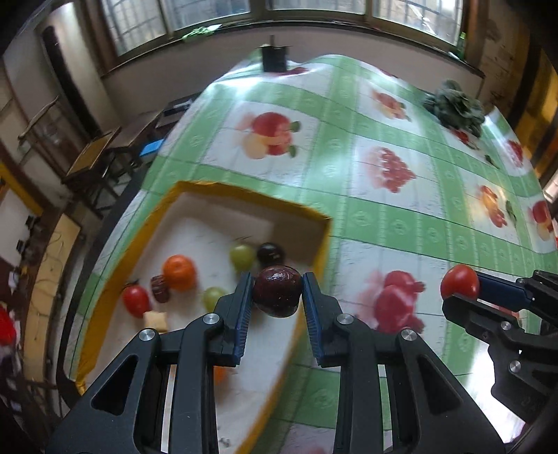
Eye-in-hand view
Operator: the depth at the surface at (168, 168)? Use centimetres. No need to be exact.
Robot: 27 centimetres
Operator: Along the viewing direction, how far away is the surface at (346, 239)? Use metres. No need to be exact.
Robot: 0.22 metres
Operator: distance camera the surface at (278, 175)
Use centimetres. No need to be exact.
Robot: 27 centimetres
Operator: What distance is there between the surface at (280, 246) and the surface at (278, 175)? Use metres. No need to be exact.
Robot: 0.10 metres
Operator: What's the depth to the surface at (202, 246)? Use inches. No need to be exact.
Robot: 9 inches
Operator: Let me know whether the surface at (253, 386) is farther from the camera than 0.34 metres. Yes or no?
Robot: No
